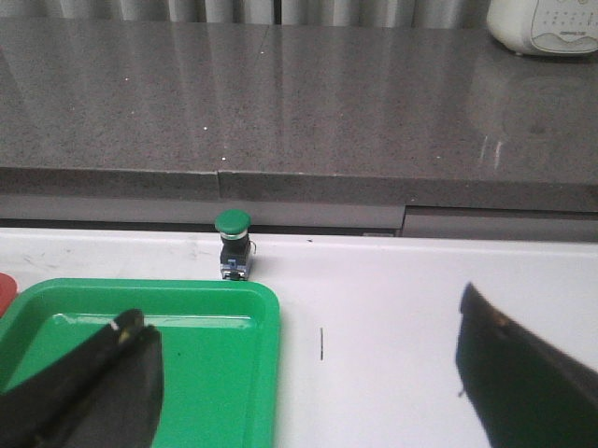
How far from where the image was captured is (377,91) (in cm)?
72.9

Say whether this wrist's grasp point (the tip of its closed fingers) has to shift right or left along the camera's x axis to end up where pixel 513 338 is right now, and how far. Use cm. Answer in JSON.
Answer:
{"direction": "right", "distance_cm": 4.0}

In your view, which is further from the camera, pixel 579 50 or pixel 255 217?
pixel 579 50

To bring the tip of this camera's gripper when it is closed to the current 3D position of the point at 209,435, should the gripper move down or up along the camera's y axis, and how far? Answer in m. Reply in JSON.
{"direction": "down", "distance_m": 0.149}

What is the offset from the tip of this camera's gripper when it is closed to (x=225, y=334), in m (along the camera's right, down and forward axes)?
(-0.073, 0.089, 0.342)

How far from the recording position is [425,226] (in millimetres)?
580

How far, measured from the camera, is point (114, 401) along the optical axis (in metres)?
0.094

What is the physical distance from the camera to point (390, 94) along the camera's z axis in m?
0.716

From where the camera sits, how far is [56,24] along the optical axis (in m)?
0.993

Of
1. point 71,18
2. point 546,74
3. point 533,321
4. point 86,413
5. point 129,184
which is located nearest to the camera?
point 86,413

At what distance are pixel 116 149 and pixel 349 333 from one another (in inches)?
13.96

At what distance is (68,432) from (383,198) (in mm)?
489

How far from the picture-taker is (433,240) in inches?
22.83

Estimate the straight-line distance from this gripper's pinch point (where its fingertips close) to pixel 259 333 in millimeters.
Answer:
349

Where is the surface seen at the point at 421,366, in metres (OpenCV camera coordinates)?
(0.118, 0.144, 0.434)

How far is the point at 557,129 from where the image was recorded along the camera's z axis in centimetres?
62.7

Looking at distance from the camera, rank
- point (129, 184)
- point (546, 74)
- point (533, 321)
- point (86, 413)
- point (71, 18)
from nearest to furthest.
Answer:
point (86, 413)
point (533, 321)
point (129, 184)
point (546, 74)
point (71, 18)

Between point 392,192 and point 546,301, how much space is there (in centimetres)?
20.0

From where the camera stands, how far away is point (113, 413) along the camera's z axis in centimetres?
9.4

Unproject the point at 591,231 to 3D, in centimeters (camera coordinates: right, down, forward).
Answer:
(36.5, 2.3, 57.3)

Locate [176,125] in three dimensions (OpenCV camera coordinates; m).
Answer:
(-0.162, -0.119, 0.623)

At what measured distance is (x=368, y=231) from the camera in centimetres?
59.2

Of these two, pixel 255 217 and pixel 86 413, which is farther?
pixel 255 217

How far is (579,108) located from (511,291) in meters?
0.345

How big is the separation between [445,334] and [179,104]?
1.571 feet

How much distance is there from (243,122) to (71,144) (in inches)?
8.56

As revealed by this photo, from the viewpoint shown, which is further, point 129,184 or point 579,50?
point 579,50
